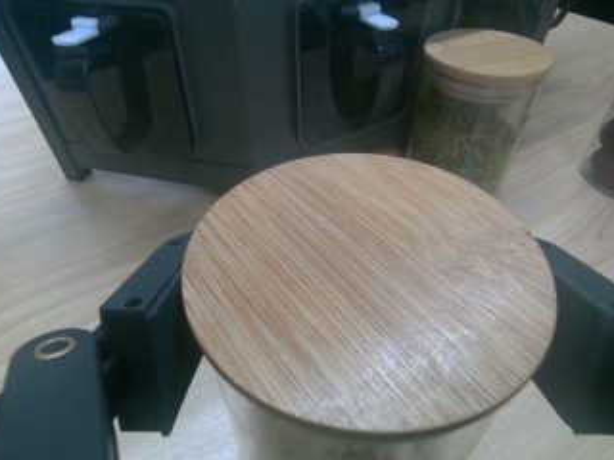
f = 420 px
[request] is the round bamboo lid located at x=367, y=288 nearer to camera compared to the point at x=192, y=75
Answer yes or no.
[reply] yes
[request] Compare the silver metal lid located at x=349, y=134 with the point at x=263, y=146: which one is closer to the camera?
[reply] silver metal lid not found
